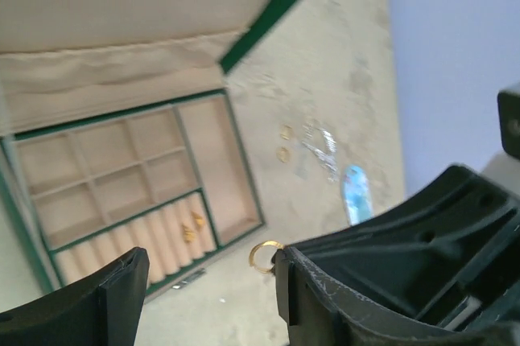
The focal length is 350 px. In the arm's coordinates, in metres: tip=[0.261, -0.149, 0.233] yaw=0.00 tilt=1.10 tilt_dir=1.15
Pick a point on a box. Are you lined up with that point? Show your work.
Box: at (92, 74)
Where the gripper would land if lowered vertically: (92, 246)
Gap right in the image ≈ -0.017 m
Gap up in the image ≈ 0.127 m
Image right, in the arm's axes = (cos(yaw), sin(yaw)) = (cos(0.00), sin(0.00)) = (1.000, 0.000)
Image up, in the arm's axes = (-sin(yaw), cos(yaw)) = (0.000, 1.000)
Move = gap right × image right + gap up × image up = -0.017 × (1.000, 0.000) + 0.127 × (0.000, 1.000) = (-0.017, 0.127) m
New position = tip + move = (0.261, -0.149) + (-0.017, 0.127) = (0.244, -0.022) m
Length of the move = √((-0.017)² + 0.127²) = 0.128 m
Lined up (within 0.02 m)? 0.128 ≥ 0.02, so no
